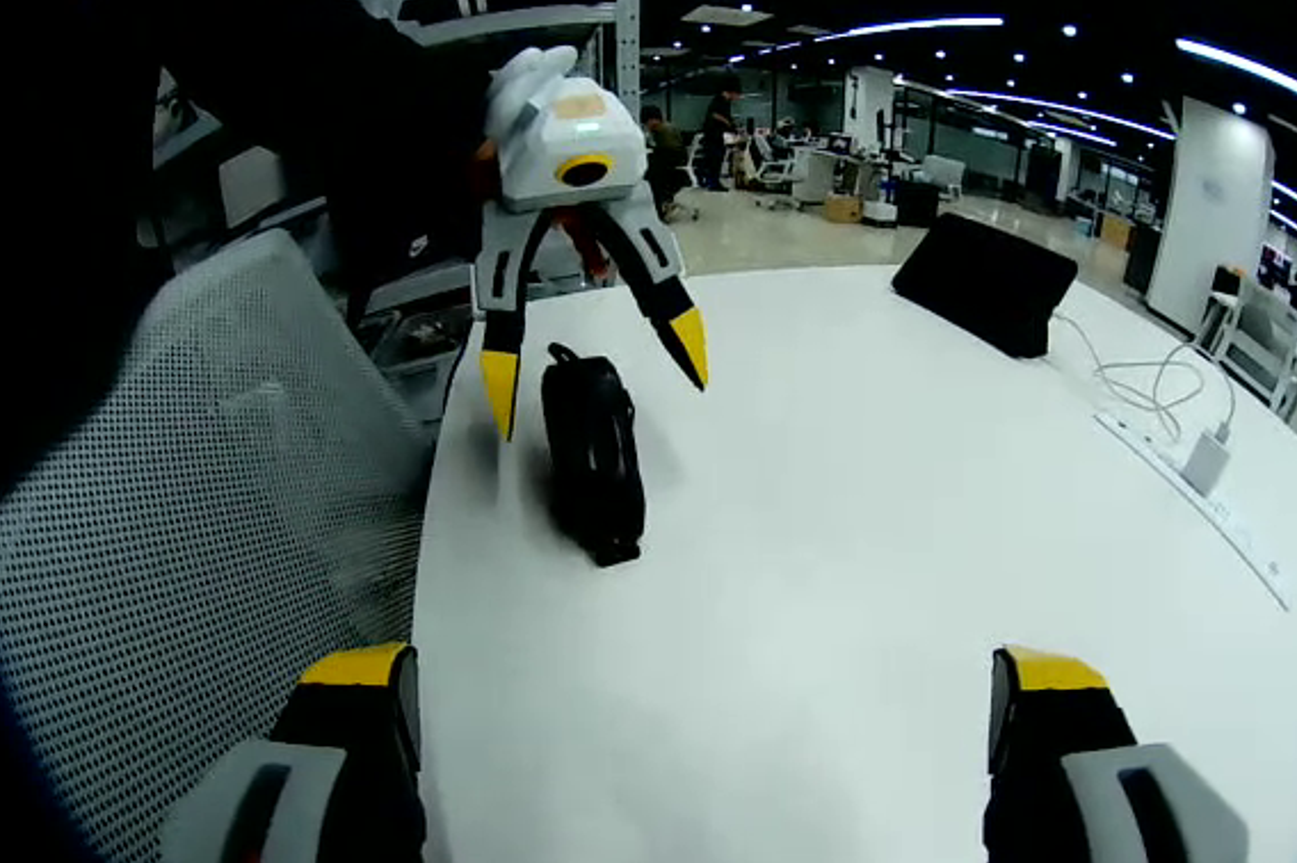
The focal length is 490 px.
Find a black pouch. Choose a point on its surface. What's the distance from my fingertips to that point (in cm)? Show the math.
Where the fingertips would meet: pixel (703, 651), depth ≈ 12.5 cm
Black pouch: pixel (592, 450), depth ≈ 23.6 cm
Ahead = object depth − fingertip depth = 23.6 − 12.5 = 11.1 cm
Right of the fingertips ≈ -5.2 cm
Down from the fingertips ≈ -5.1 cm
Distance = √(ahead² + right² + down²) = √(11.1² + (-5.2)² + (-5.1)²) = 13.3 cm
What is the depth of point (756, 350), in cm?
45.4
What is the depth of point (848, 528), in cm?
26.9
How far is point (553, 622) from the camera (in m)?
0.22
